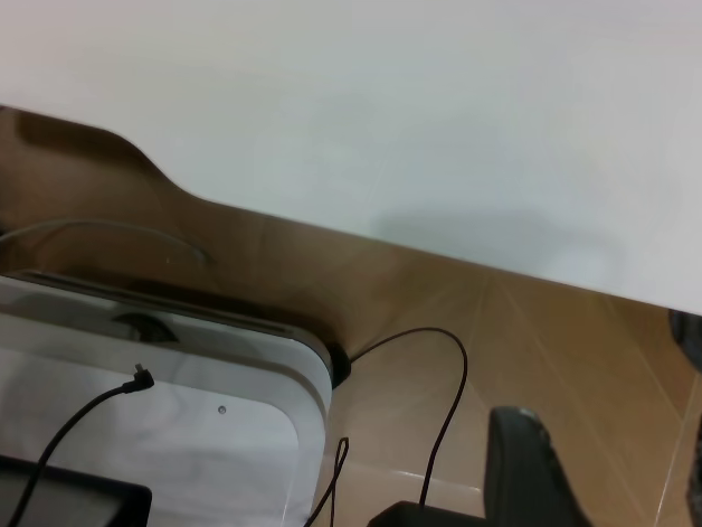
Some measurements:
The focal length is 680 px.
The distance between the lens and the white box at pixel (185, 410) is 26 inches.
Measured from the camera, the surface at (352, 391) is 45 inches away.
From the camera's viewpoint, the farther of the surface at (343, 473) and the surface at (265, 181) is the surface at (343, 473).
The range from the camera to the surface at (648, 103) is 15 inches.
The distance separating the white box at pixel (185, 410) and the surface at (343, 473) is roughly 22 inches.
